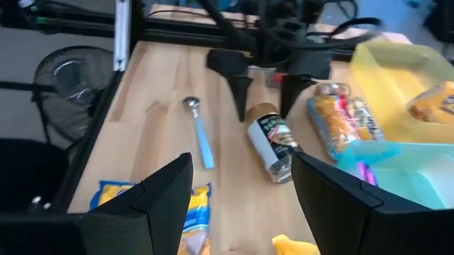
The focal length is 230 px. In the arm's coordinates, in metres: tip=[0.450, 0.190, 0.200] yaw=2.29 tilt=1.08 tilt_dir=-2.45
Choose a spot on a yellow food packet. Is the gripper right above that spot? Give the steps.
Yellow food packet: pixel (430, 107)
Going straight down, the gripper lands: below the picture
Gap right in the picture ~ 0.343 m
Gap up in the picture ~ 0.218 m
Picture right, in the arm's axes = (cos(yaw), sin(yaw)) = (cos(2.29), sin(2.29)) = (-0.659, 0.752)
Picture up, in the arm's axes = (-sin(yaw), cos(yaw)) = (-0.752, -0.659)
Move = gap right * picture right + gap up * picture up = 0.343 * (-0.659, 0.752) + 0.218 * (-0.752, -0.659) = (-0.390, 0.114) m
New position = tip + move = (0.450, 0.190) + (-0.390, 0.114) = (0.060, 0.304) m
Distance to move = sqrt((-0.390)**2 + 0.114**2) = 0.406 m
Lined up (within 0.02 m)? 0.406 >= 0.02, so no
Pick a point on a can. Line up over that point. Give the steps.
Can: pixel (274, 144)
Going straight down, the gripper lands: below the picture
Gap right in the picture ~ 0.063 m
Gap up in the picture ~ 0.125 m
Picture right, in the arm's axes = (cos(yaw), sin(yaw)) = (cos(2.29), sin(2.29)) = (-0.659, 0.752)
Picture up, in the arm's axes = (-sin(yaw), cos(yaw)) = (-0.752, -0.659)
Move = gap right * picture right + gap up * picture up = 0.063 * (-0.659, 0.752) + 0.125 * (-0.752, -0.659) = (-0.136, -0.035) m
New position = tip + move = (0.450, 0.190) + (-0.136, -0.035) = (0.314, 0.155) m
Distance to move = sqrt((-0.136)**2 + (-0.035)**2) = 0.140 m
Lined up already (within 0.02 m)? 0.140 >= 0.02, so no
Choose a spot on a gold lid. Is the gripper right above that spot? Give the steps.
Gold lid: pixel (262, 109)
Going straight down, the gripper lands: below the picture
Gap right in the picture ~ 0.054 m
Gap up in the picture ~ 0.189 m
Picture right, in the arm's axes = (cos(yaw), sin(yaw)) = (cos(2.29), sin(2.29)) = (-0.659, 0.752)
Picture up, in the arm's axes = (-sin(yaw), cos(yaw)) = (-0.752, -0.659)
Move = gap right * picture right + gap up * picture up = 0.054 * (-0.659, 0.752) + 0.189 * (-0.752, -0.659) = (-0.178, -0.084) m
New position = tip + move = (0.450, 0.190) + (-0.178, -0.084) = (0.272, 0.106) m
Distance to move = sqrt((-0.178)**2 + (-0.084)**2) = 0.197 m
Lined up (within 0.02 m)? 0.197 >= 0.02, so no
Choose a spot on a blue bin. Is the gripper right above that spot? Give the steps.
Blue bin: pixel (412, 166)
Going straight down, the gripper lands: below the picture
Gap right in the picture ~ 0.306 m
Gap up in the picture ~ 0.137 m
Picture right, in the arm's axes = (cos(yaw), sin(yaw)) = (cos(2.29), sin(2.29)) = (-0.659, 0.752)
Picture up, in the arm's axes = (-sin(yaw), cos(yaw)) = (-0.752, -0.659)
Move = gap right * picture right + gap up * picture up = 0.306 * (-0.659, 0.752) + 0.137 * (-0.752, -0.659) = (-0.305, 0.140) m
New position = tip + move = (0.450, 0.190) + (-0.305, 0.140) = (0.145, 0.330) m
Distance to move = sqrt((-0.305)**2 + 0.140**2) = 0.336 m
Lined up (within 0.02 m)? 0.336 >= 0.02, so no
